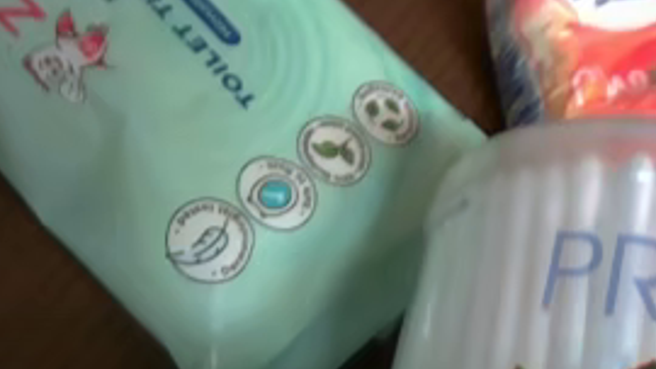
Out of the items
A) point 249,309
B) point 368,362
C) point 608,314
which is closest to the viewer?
point 608,314

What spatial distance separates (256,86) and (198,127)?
15 mm

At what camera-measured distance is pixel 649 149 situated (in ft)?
0.327

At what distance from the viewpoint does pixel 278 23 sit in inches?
6.43

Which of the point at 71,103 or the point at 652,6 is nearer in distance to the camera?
the point at 71,103

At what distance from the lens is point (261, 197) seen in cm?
14.3

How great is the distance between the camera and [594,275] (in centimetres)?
9.3

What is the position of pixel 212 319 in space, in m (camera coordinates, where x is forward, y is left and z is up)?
(0.134, 0.018, -0.022)

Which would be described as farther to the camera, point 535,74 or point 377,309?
point 535,74

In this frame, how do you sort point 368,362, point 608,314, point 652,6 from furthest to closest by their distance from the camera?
point 652,6, point 368,362, point 608,314

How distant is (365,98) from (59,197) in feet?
0.188

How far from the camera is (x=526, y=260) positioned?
98 millimetres

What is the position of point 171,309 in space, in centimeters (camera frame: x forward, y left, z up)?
(13.5, 2.5, -2.1)

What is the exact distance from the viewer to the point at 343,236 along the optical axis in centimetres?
14.5

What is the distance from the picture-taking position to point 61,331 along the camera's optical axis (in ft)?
0.499

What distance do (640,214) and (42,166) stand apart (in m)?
0.100

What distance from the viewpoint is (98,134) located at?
14.3cm

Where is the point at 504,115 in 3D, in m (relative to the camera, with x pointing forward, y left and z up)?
(0.191, -0.043, 0.017)

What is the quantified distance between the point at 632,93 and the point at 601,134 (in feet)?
0.240

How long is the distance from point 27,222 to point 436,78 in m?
0.095

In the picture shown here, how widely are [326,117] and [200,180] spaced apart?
0.092 ft

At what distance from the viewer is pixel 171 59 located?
0.151 meters

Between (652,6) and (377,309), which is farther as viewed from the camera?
(652,6)
